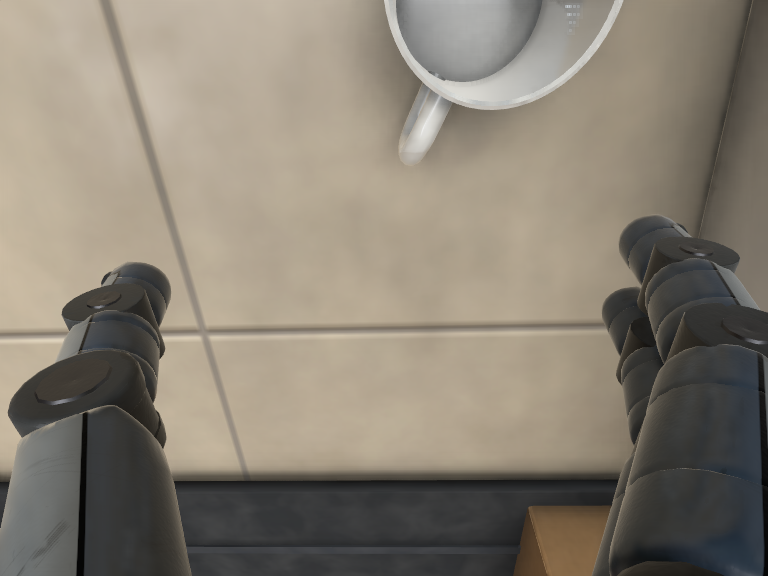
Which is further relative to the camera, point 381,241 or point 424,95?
point 381,241

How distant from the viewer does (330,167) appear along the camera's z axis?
27.0 centimetres

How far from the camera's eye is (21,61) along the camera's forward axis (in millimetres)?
244

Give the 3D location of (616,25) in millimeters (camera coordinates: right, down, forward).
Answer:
(126, -142, 229)

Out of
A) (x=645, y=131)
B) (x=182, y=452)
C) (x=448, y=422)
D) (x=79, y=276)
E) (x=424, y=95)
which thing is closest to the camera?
(x=424, y=95)

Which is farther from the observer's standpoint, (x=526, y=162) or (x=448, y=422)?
(x=448, y=422)

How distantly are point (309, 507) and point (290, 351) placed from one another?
0.586 ft

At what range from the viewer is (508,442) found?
39.0cm

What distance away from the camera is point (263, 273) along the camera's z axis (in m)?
0.309

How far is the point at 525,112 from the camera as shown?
0.826 feet

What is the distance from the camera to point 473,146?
0.860ft

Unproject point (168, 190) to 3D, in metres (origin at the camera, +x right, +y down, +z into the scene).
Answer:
(-0.143, -0.064, 0.280)

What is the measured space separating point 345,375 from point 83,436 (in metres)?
0.294

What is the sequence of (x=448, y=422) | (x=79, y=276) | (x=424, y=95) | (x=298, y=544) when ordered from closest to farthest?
(x=424, y=95), (x=79, y=276), (x=448, y=422), (x=298, y=544)

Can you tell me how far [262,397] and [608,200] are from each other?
309 mm

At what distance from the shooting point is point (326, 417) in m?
0.379

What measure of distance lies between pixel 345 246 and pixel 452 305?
9.2 centimetres

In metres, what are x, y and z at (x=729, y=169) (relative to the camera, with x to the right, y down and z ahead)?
(0.203, -0.070, 0.249)

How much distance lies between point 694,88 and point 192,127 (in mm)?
297

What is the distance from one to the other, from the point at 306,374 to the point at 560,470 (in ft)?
0.859

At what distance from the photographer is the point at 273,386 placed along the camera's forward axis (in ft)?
1.189

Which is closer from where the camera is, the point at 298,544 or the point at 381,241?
the point at 381,241

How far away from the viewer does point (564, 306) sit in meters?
0.317
